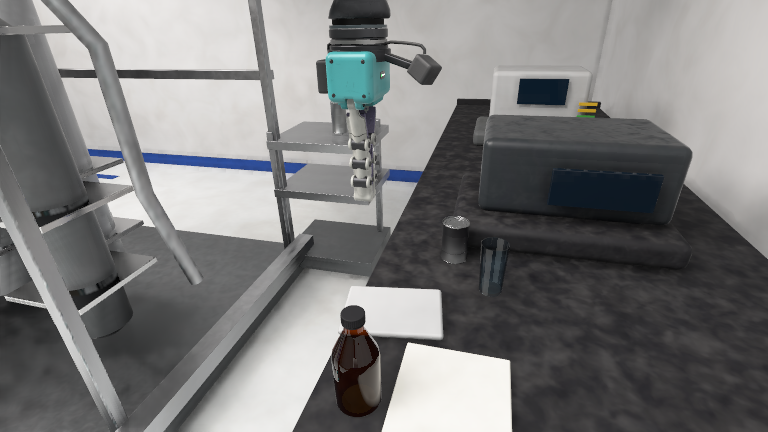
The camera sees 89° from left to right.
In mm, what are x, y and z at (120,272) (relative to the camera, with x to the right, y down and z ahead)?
(-1128, 242, 1679)

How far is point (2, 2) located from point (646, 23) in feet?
10.084

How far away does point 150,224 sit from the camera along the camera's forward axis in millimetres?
3331

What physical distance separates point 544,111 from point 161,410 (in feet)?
6.850

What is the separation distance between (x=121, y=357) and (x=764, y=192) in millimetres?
2554

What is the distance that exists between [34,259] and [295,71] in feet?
10.529

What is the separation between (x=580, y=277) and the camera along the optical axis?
988 mm

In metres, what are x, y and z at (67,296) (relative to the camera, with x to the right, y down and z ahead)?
(-0.950, 0.242, 1.178)

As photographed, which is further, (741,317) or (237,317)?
(237,317)

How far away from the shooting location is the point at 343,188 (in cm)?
237.1

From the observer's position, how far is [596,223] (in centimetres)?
107.4

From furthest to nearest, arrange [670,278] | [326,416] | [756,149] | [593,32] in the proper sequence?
[593,32] > [756,149] > [670,278] > [326,416]

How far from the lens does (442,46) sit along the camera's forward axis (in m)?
3.448

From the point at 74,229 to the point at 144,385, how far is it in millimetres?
713

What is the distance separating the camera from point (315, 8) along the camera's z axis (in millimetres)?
3582

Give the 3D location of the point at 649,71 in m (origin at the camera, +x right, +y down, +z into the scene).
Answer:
(1.455, -0.792, 2.150)

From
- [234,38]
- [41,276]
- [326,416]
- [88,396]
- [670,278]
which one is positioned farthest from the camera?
[234,38]

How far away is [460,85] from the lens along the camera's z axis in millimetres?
3551

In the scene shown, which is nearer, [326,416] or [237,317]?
[326,416]

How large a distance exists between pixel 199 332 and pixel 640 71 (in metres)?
2.819

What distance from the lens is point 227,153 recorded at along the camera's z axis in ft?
14.836

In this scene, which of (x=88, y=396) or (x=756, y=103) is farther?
(x=88, y=396)

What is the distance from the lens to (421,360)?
2.454 feet
